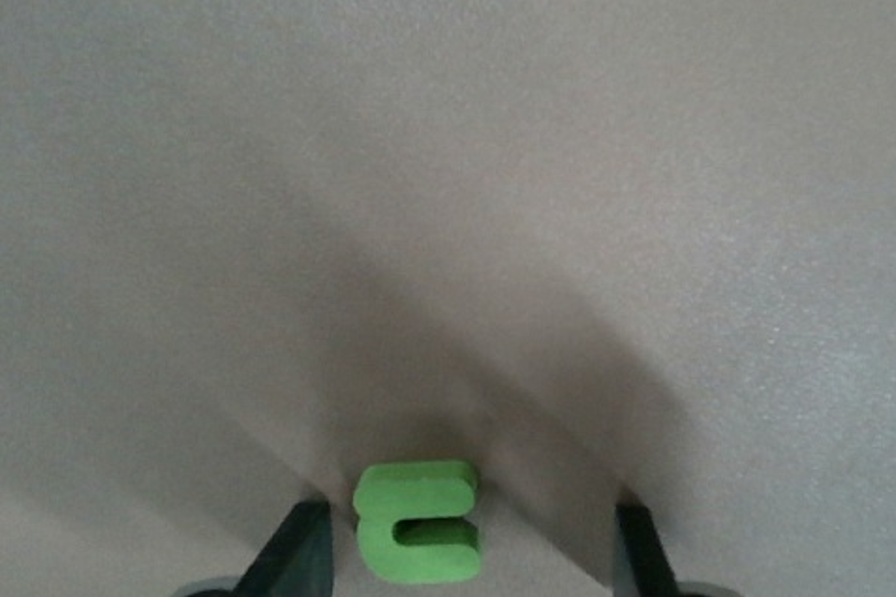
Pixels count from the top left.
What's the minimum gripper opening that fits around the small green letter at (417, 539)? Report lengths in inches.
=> 0.9 in
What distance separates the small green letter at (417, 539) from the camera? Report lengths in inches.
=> 5.8 in
